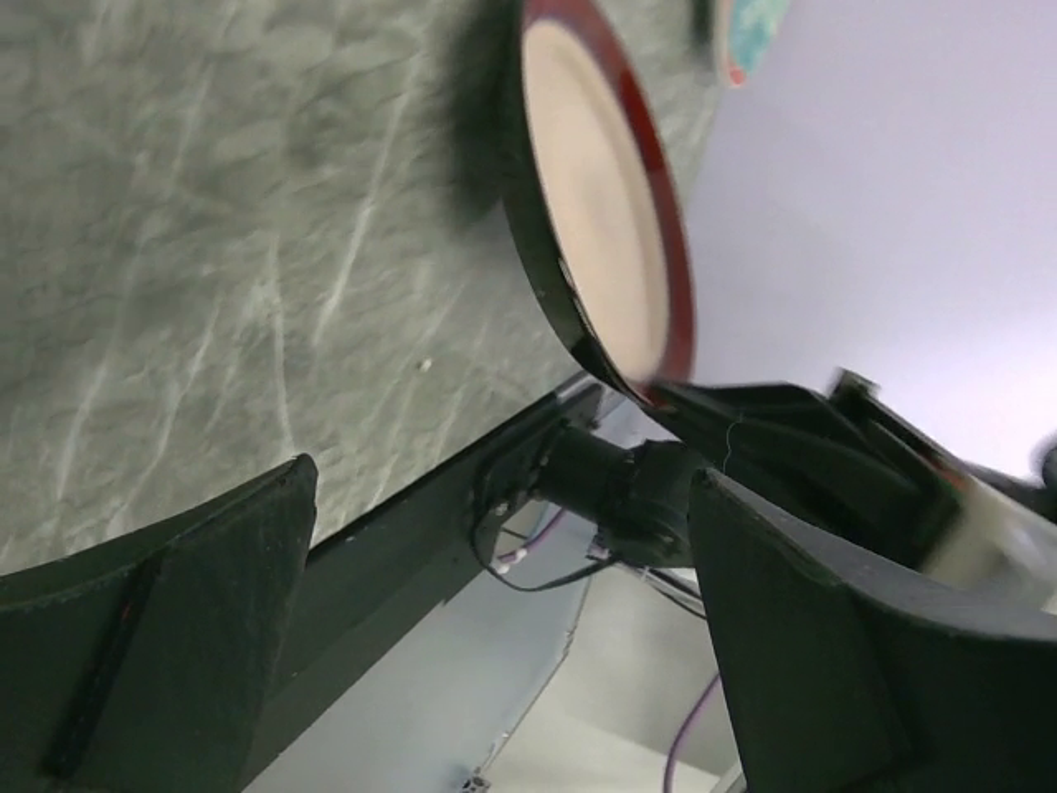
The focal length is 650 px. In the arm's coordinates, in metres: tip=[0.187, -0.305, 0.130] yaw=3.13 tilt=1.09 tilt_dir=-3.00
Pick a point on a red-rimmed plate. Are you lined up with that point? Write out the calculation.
Red-rimmed plate: at (592, 205)
Spot straight below the gripper: (160, 331)
Gap right in the picture ≈ 0.204 m
Gap up in the picture ≈ -0.037 m, ignoring height (the point only appears above the landing spot because of the viewpoint)
Picture right, in the arm's axes = (cos(yaw), sin(yaw)) = (cos(3.13), sin(3.13)) = (-1.000, 0.012)
Picture up, in the arm's axes = (-sin(yaw), cos(yaw)) = (-0.012, -1.000)
Move = gap right × picture right + gap up × picture up = 0.204 × (-1.000, 0.012) + (-0.037) × (-0.012, -1.000) = (-0.204, 0.039) m
Goal = tip + move = (0.187, -0.305) + (-0.204, 0.039) = (-0.017, -0.266) m
Length of the move = √((-0.204)² + 0.039²) = 0.208 m
Lined up (within 0.02 m)? 0.208 ≥ 0.02, so no
